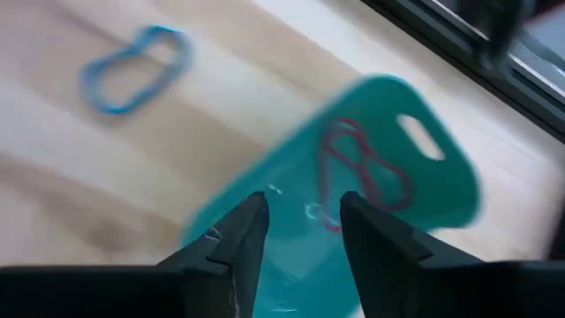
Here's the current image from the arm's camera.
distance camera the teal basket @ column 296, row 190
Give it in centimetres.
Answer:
19.9 centimetres
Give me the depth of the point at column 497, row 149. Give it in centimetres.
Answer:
23.8 centimetres
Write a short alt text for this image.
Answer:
Gripper over a teal container, with colored loops
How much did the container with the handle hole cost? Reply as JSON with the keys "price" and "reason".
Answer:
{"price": null, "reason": "The photo doesn't show what the container cost."}
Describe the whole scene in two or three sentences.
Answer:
A blurry view looks past two dark gripper fingers at a teal container with a handle hole, which has a thin red loop of cord or band in it. A blue loop lies outside it on a pale wood-patterned surface. Part of a dark object or frame shows in the top right corner.
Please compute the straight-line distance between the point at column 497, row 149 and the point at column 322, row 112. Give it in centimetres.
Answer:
18.4 centimetres
